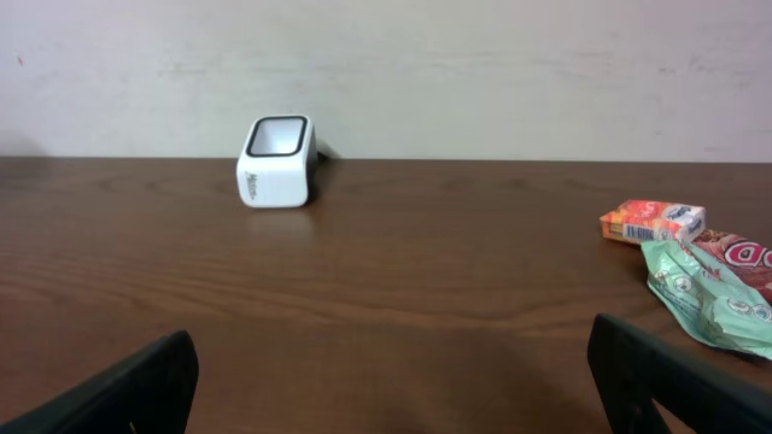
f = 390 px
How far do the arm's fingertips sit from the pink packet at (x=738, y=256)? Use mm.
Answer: 382 mm
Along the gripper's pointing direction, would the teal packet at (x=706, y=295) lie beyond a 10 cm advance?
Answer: yes
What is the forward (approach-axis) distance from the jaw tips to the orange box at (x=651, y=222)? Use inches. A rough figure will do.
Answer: 10 in
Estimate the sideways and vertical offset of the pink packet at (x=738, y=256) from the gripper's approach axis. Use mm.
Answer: 301 mm to the right, 97 mm down
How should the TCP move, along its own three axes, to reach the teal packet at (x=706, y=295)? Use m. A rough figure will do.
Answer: 0.24 m to the right, 0.10 m down, 0.16 m forward
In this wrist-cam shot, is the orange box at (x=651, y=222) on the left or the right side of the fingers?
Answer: right
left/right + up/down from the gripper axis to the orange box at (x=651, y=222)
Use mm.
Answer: 253 mm to the right, 87 mm down
